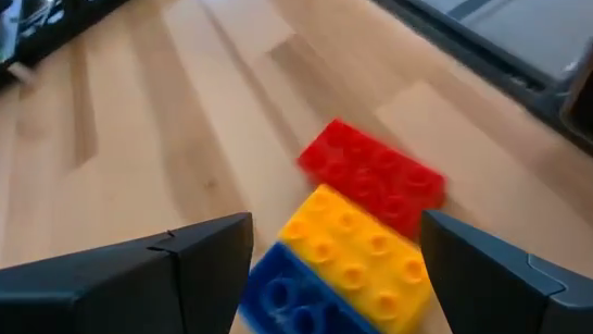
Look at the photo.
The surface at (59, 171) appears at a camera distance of 266 millimetres.
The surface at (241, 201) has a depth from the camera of 187 millimetres.
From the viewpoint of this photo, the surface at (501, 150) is 147 millimetres away.
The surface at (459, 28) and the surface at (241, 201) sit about 149 millimetres from each other.
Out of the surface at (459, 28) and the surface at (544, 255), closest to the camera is the surface at (544, 255).
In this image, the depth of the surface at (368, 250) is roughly 125 millimetres.
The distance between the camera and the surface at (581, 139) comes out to 137 millimetres.
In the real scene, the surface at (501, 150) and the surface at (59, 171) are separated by 291 millimetres, point to point.
